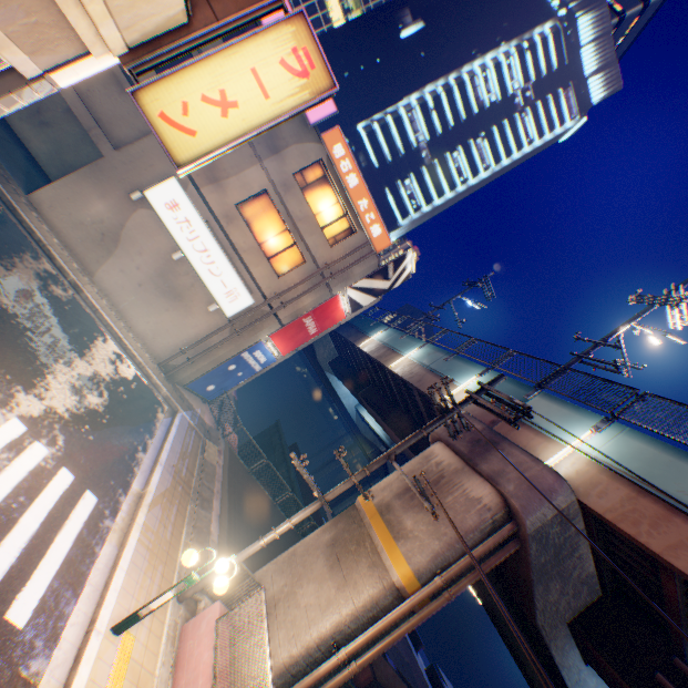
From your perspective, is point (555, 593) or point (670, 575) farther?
point (555, 593)

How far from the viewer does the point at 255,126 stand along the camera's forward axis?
6.49 meters

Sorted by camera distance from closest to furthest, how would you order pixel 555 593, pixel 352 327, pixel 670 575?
pixel 670 575, pixel 555 593, pixel 352 327

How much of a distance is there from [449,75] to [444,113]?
168 inches

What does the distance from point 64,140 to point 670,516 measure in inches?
1034

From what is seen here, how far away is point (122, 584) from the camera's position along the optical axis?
7233 millimetres

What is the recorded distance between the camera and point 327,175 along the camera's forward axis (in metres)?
17.2

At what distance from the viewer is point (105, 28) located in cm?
510

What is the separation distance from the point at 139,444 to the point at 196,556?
20.0 ft

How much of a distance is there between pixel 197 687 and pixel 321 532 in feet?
14.6

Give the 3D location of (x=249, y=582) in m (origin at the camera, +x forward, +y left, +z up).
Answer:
(10.14, 2.72, -6.86)

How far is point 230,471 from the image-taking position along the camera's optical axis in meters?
16.2

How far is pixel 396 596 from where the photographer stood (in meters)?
8.27

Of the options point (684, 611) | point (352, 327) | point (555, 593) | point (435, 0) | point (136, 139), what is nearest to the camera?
point (684, 611)

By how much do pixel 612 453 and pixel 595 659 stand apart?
5.41 meters

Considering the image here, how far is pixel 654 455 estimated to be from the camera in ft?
27.6

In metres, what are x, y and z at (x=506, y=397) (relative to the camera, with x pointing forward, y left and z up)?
(8.74, -4.01, -1.32)

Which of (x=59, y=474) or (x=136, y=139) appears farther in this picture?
(x=136, y=139)

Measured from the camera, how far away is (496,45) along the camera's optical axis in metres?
45.9

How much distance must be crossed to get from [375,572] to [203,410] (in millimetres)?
12747

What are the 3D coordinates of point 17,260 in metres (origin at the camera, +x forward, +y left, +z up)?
(10.97, 10.12, 2.56)

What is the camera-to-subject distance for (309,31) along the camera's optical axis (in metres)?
6.42

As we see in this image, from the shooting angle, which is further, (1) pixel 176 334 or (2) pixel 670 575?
(1) pixel 176 334
